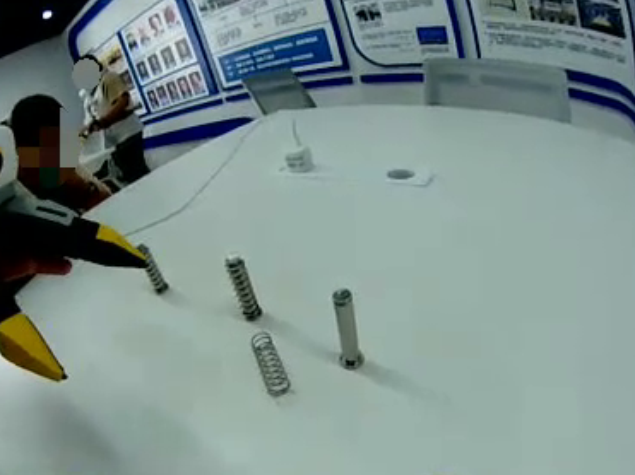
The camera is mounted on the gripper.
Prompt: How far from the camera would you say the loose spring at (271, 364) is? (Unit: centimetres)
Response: The camera is 24 centimetres from the loose spring at (271, 364).

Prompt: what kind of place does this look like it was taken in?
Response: it looks like an indoor room with display boards along the walls, maybe an office or meeting room.

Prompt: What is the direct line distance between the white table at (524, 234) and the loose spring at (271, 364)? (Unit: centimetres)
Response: The distance is about 29 centimetres.

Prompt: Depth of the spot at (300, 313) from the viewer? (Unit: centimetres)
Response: Maybe 29 centimetres.

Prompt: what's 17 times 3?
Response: it's 51

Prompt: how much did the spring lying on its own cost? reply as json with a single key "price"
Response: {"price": "can't tell from the photo"}

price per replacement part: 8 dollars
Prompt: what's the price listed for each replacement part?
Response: 8 dollars

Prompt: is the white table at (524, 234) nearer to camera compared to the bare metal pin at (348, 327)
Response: nope

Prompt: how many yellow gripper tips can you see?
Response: two yellow tips

